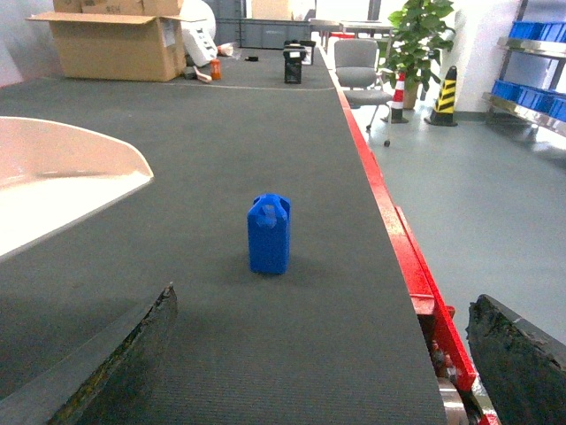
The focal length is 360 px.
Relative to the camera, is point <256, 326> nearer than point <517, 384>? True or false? False
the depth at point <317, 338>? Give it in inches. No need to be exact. 14 inches
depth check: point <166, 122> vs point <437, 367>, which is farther Point <166, 122>
